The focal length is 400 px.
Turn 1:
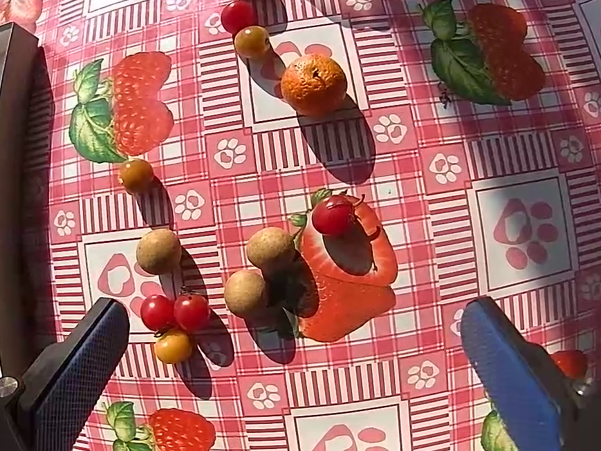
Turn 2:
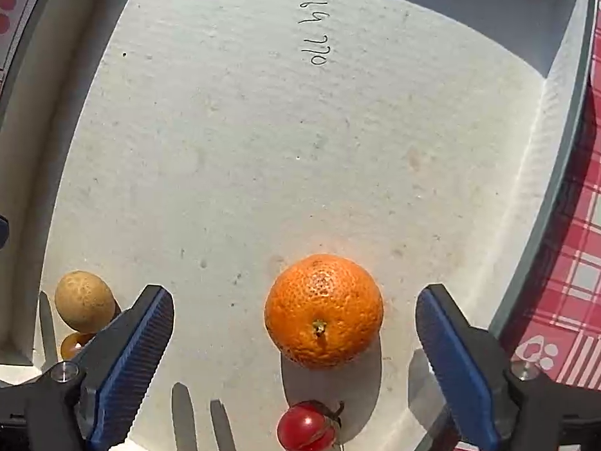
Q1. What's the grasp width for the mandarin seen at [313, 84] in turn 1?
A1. 3.8 cm

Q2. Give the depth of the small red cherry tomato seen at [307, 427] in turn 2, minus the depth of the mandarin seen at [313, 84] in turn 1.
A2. -8.5 cm

